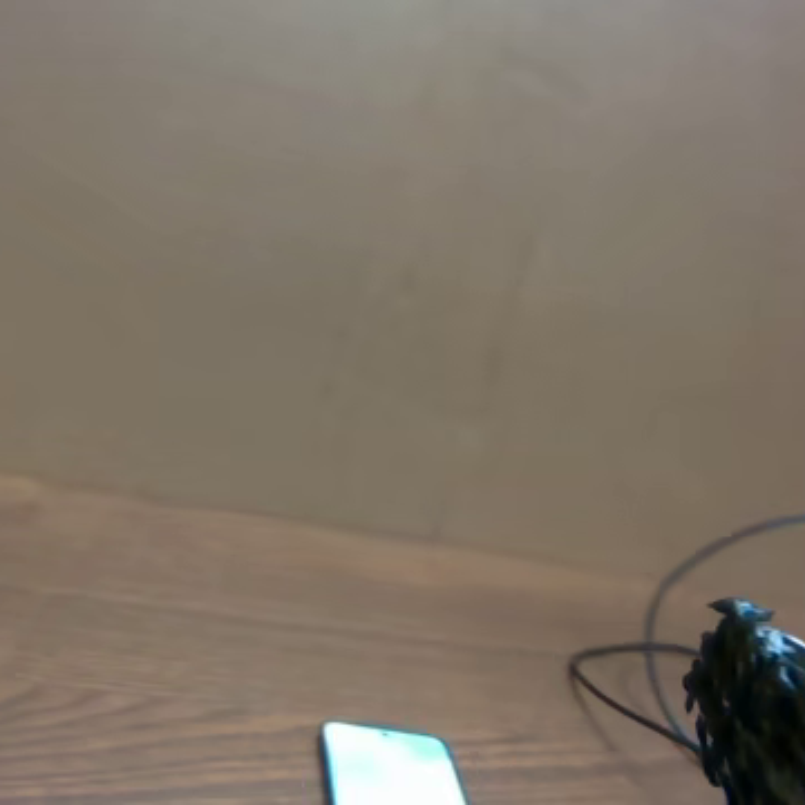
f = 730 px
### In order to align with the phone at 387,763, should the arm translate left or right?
right

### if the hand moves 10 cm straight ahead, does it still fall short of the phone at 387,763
yes

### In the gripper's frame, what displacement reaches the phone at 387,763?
right by 4.6 cm / down by 27.5 cm / forward by 19.6 cm

